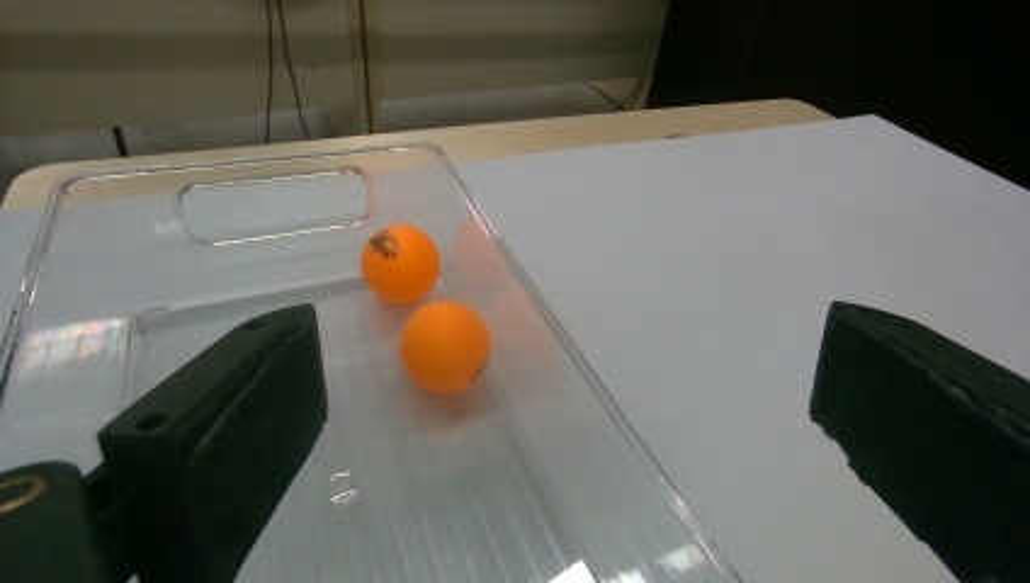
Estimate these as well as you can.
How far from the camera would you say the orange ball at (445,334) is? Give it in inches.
Depth: 8.7 in.
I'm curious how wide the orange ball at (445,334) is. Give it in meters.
About 0.038 m.
